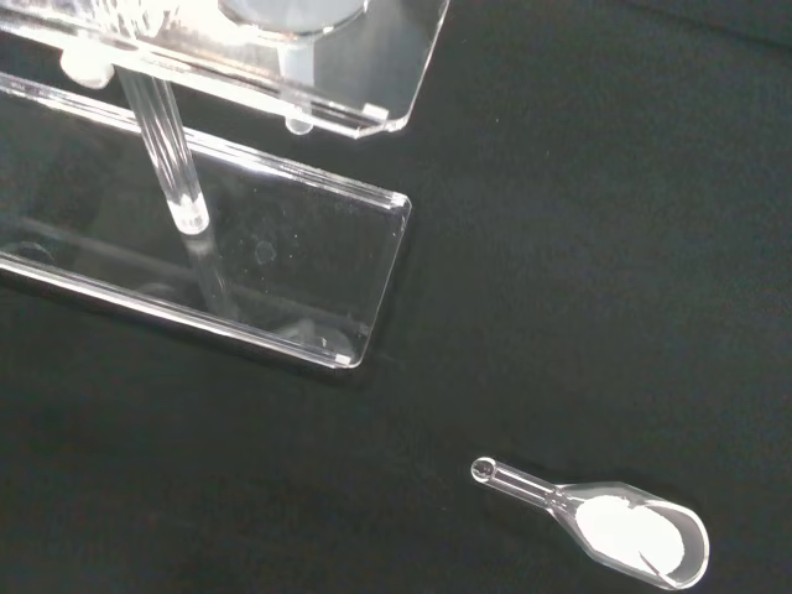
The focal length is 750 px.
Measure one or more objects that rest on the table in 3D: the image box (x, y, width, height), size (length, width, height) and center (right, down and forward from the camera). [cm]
clear plastic scoop: [471, 458, 238, 132]; [10.5, 3.4, 1.7]; [8.5, 9.4, 33.2] cm

